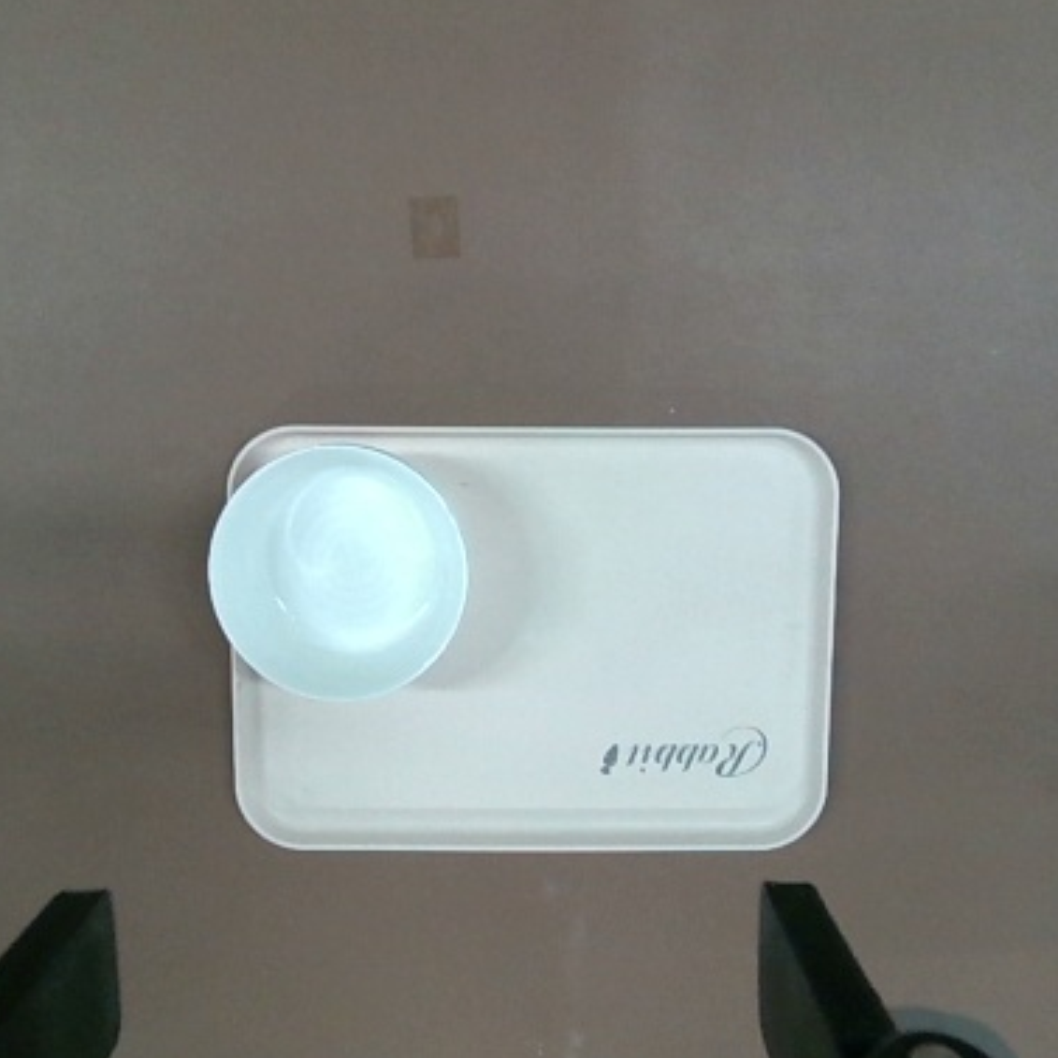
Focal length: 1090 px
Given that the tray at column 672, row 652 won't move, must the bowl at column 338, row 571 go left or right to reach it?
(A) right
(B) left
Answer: (A) right
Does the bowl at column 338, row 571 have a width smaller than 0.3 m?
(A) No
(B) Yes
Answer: (B) Yes
